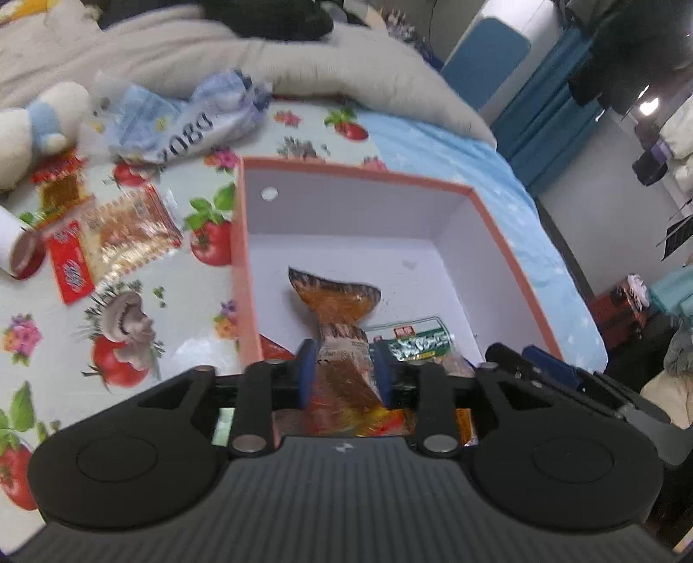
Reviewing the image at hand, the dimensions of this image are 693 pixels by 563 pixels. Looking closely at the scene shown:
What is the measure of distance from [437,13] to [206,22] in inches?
63.31

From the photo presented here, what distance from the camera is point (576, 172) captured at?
68.47 inches

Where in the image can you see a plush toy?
(30, 126)

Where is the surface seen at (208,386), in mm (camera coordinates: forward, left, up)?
(82, 39, -32)

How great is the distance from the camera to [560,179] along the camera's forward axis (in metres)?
1.87

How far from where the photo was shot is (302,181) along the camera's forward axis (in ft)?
1.10

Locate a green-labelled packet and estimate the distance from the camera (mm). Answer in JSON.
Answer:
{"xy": [415, 344], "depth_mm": 352}

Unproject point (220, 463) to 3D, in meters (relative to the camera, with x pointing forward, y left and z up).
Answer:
(0.053, 0.025, -0.038)

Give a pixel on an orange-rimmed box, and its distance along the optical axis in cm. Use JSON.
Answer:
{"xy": [355, 171], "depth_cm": 34.6}

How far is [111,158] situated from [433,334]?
1.617 feet

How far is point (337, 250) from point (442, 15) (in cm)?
187.1

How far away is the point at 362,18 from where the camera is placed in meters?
1.11

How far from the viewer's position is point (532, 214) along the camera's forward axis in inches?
28.85

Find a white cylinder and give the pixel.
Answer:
(17, 247)

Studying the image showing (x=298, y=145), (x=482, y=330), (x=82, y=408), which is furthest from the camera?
(x=298, y=145)

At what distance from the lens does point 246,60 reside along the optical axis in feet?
1.59

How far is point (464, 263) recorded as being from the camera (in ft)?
1.44

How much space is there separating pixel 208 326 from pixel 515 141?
93.89 inches

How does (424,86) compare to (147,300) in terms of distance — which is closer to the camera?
(147,300)

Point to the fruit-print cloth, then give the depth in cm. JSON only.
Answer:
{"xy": [129, 346], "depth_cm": 26.1}

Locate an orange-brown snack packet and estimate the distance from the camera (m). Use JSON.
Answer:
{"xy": [335, 298], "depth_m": 0.326}

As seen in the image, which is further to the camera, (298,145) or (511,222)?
(511,222)

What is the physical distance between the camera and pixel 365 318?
15.01 inches
